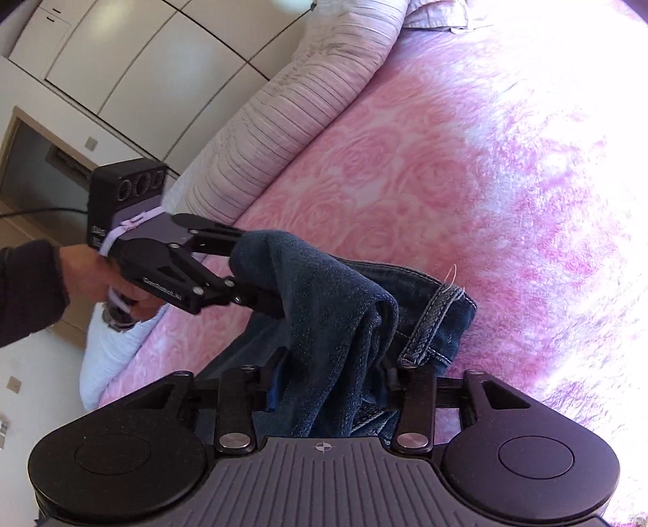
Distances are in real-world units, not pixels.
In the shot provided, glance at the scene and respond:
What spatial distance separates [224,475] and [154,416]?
0.086 ft

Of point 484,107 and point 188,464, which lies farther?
point 484,107

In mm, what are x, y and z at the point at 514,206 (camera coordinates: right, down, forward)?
(153, -57, 188)

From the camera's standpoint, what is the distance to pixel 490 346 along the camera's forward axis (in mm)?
159

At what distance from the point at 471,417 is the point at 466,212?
19.9cm

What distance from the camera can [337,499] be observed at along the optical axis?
0.042 m

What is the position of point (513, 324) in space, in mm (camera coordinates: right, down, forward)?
(123, 26, 155)

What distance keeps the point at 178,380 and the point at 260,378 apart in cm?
2.7

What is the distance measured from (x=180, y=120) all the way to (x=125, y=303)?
6.061 feet

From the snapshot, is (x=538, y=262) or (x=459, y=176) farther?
(x=459, y=176)

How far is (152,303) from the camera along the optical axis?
0.273m

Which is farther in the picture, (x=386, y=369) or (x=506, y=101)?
(x=506, y=101)

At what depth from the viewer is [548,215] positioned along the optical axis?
0.536ft

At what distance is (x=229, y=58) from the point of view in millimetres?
1438

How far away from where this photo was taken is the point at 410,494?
4.1 cm

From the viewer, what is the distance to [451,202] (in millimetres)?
237

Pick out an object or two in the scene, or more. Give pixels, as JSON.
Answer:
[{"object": "jeans", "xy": [324, 292]}, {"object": "white pillow", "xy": [109, 348]}, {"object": "bed cover", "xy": [425, 161]}]

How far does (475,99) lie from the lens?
266 mm
